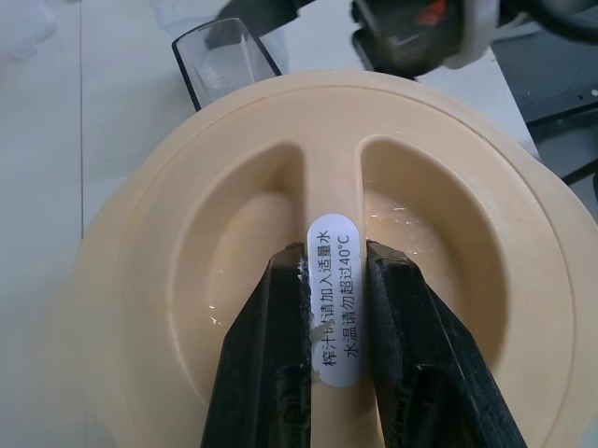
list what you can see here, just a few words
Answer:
cream round lid, label, black gripper fingers, clear container, white surface
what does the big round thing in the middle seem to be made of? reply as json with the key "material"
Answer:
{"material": "plastic"}
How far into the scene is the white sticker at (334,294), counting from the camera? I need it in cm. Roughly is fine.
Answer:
9 cm
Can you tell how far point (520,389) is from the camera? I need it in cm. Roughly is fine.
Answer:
9 cm
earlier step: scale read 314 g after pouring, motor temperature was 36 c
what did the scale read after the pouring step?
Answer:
the scale read 314 g after pouring.
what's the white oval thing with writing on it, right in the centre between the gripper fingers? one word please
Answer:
sticker
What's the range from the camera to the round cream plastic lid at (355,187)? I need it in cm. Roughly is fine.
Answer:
10 cm
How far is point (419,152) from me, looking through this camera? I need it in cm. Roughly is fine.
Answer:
11 cm
